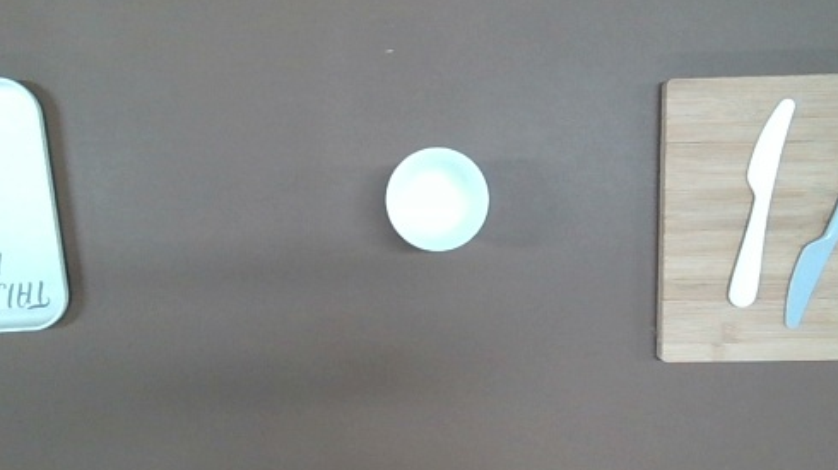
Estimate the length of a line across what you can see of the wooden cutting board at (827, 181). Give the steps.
Actual size ~ 23.5 cm
Edges: (826, 75), (830, 357)
Size in the image = sqrt((830 - 826)**2 + (357 - 75)**2) = 282 px
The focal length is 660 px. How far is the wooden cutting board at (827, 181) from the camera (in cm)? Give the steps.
Depth = focal length * actual size / size in the image = 660 * 23.5 / 282 = 55.0 cm
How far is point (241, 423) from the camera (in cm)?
60.5
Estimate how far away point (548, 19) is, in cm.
54.9
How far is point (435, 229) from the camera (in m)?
0.538
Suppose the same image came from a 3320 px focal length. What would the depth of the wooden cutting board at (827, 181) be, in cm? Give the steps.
Depth = focal length * actual size / size in the image = 3320 * 23.5 / 282 = 276.7 cm
